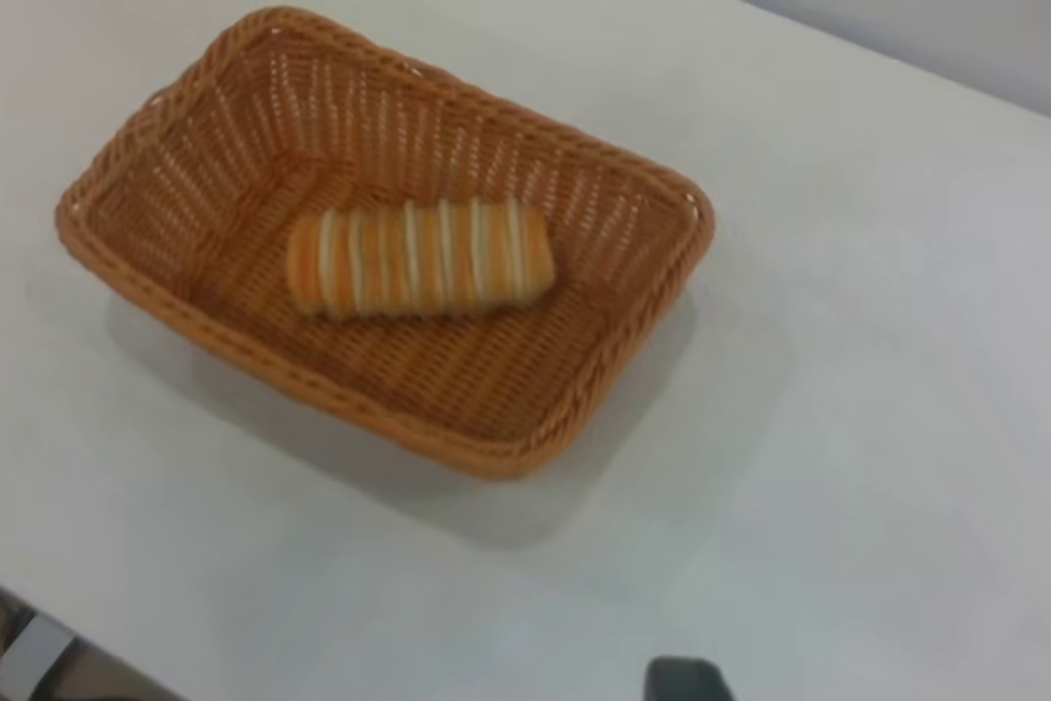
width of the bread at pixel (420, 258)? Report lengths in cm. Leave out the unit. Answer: 6.0
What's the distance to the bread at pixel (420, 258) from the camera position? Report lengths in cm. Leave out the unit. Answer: 60.0
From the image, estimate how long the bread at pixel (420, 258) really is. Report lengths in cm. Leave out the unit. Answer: 14.2
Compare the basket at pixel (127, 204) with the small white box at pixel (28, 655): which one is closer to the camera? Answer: basket
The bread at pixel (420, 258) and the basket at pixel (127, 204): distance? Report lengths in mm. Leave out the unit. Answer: 156
